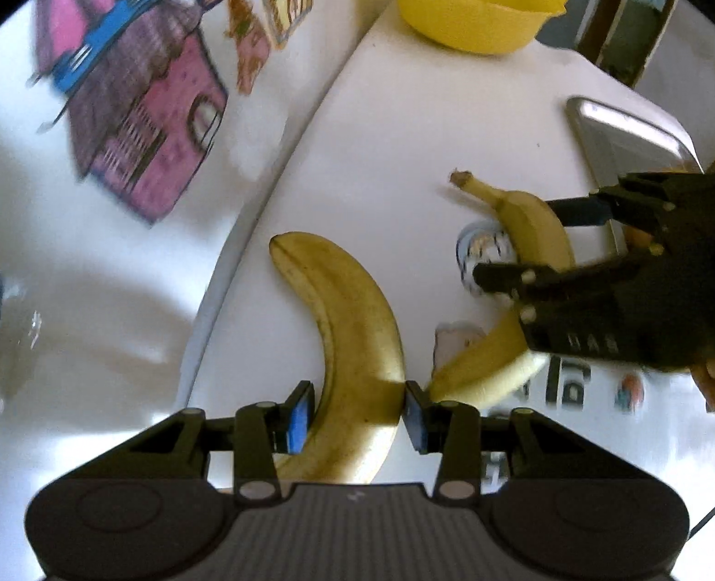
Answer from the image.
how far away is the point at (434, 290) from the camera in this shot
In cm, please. I'd estimate 19.1 cm.
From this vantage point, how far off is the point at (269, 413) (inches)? Maybe 3.8 in.
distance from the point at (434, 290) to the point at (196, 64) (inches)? Around 6.6 in.
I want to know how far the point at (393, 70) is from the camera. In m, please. It's roughly 0.280 m from the lens.
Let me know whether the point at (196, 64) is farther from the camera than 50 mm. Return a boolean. True
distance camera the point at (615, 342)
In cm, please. Looks like 8.5 cm.
